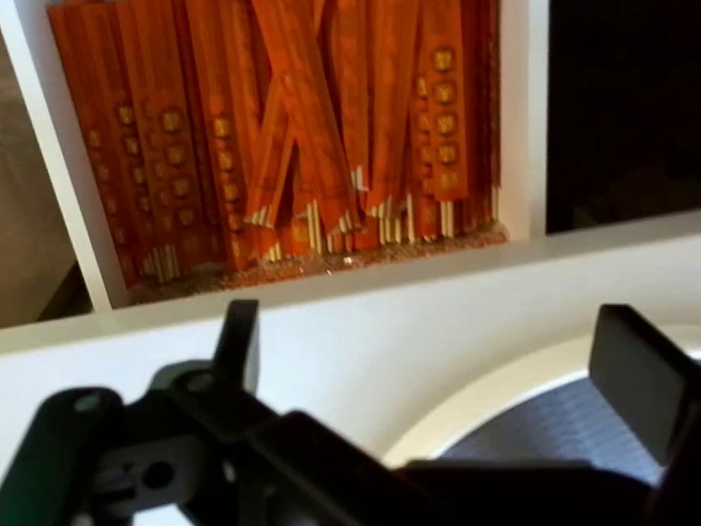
> From where this photo was taken, how far away is the round tray at (481,385)? (Unit: centimeters)
43.5
> Pixel (570,11) is further than pixel (447,98) by how much? (Unit: centimeters)
72.0
> How far away from the viewer does pixel (441,89) sit? (Unit: centimeters)
47.8
> Checking: how far is the round tray at (481,385) from the open white drawer at (528,121)? (Unit: centimeters)
18.8
